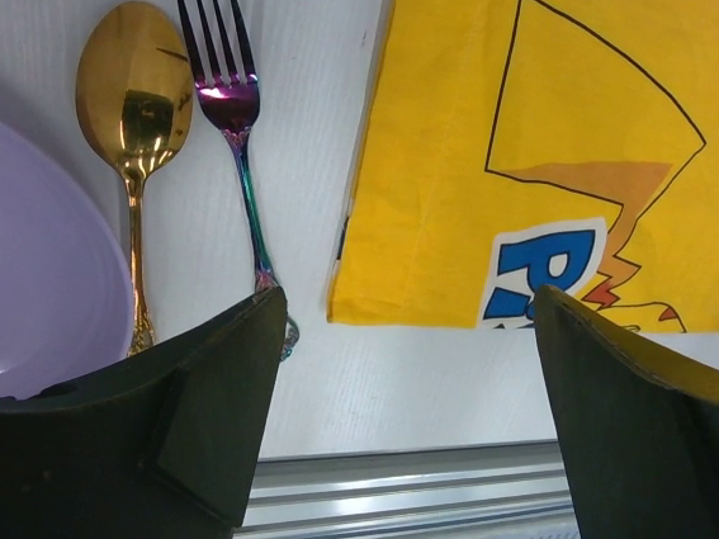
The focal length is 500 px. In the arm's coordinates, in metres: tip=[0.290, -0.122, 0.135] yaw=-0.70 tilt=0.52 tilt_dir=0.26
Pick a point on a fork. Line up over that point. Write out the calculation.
Fork: at (230, 102)
Where the gripper would land: (335, 175)
Gap right in the picture ≈ -0.045 m
Gap up in the picture ≈ 0.042 m
Picture right, in the arm's axes = (cos(yaw), sin(yaw)) = (cos(-0.70), sin(-0.70)) = (0.765, -0.644)
Picture up, in the arm's axes = (-sin(yaw), cos(yaw)) = (0.644, 0.765)
Move = gap right × picture right + gap up × picture up = -0.045 × (0.765, -0.644) + 0.042 × (0.644, 0.765) = (-0.007, 0.061) m
New position = tip + move = (0.290, -0.122) + (-0.007, 0.061) = (0.283, -0.061) m
Distance to move = √((-0.007)² + 0.061²) = 0.061 m
Lined up to begin with (within 0.02 m)? 0.061 ≥ 0.02, so no
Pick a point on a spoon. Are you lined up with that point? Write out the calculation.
Spoon: at (135, 76)
Where the gripper would land: (335, 175)
Gap right in the picture ≈ -0.080 m
Gap up in the picture ≈ 0.055 m
Picture right, in the arm's axes = (cos(yaw), sin(yaw)) = (cos(-0.70), sin(-0.70)) = (0.765, -0.644)
Picture up, in the arm's axes = (-sin(yaw), cos(yaw)) = (0.644, 0.765)
Move = gap right × picture right + gap up × picture up = -0.080 × (0.765, -0.644) + 0.055 × (0.644, 0.765) = (-0.026, 0.094) m
New position = tip + move = (0.290, -0.122) + (-0.026, 0.094) = (0.264, -0.028) m
Distance to move = √((-0.026)² + 0.094²) = 0.098 m
Lined up (within 0.02 m)? 0.098 ≥ 0.02, so no
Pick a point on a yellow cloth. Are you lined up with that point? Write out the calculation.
Yellow cloth: at (585, 127)
Where the gripper would land: (335, 175)
Gap right in the picture ≈ 0.143 m
Gap up in the picture ≈ 0.015 m
Picture right, in the arm's axes = (cos(yaw), sin(yaw)) = (cos(-0.70), sin(-0.70)) = (0.765, -0.644)
Picture up, in the arm's axes = (-sin(yaw), cos(yaw)) = (0.644, 0.765)
Move = gap right × picture right + gap up × picture up = 0.143 × (0.765, -0.644) + 0.015 × (0.644, 0.765) = (0.119, -0.081) m
New position = tip + move = (0.290, -0.122) + (0.119, -0.081) = (0.409, -0.203) m
Distance to move = √(0.119² + (-0.081)²) = 0.144 m
Lined up (within 0.02 m)? 0.144 ≥ 0.02, so no
